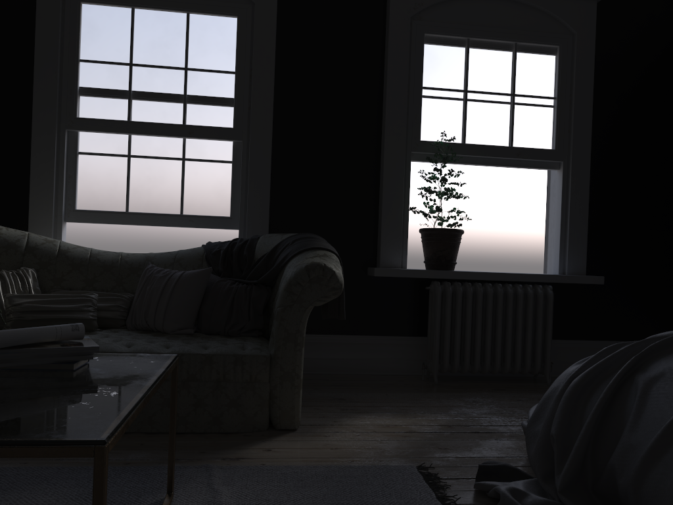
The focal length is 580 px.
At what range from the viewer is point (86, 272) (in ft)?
13.2

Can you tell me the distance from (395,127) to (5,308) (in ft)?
10.4

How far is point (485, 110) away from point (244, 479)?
378 cm

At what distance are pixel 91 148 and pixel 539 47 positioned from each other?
3.88 metres

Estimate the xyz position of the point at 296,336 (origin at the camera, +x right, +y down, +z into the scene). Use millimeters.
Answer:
(-220, 404, 3231)

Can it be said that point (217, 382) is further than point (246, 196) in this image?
No

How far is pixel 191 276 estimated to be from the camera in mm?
3782

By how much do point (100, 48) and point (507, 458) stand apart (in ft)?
13.7

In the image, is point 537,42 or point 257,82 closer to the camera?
point 257,82

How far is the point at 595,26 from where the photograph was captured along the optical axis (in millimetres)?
5092

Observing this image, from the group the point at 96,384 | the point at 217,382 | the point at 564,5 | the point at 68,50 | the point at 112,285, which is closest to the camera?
the point at 96,384

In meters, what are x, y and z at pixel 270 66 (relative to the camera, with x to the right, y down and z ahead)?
(-0.54, -1.60, 4.73)

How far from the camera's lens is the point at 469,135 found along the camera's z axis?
5011 mm

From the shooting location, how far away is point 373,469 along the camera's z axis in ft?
8.74

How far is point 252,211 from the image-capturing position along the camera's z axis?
4.72 meters

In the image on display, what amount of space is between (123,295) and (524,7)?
4.08m

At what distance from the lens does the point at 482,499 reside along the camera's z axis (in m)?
2.39

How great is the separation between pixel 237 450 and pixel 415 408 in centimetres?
140

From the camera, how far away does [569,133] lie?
5121mm

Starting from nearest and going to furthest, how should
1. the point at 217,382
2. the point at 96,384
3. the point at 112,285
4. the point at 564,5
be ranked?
the point at 96,384 → the point at 217,382 → the point at 112,285 → the point at 564,5

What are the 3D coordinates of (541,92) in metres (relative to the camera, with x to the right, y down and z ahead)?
(1.79, -1.50, 5.09)

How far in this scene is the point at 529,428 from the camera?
2.63 m

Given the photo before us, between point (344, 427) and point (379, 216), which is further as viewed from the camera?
point (379, 216)
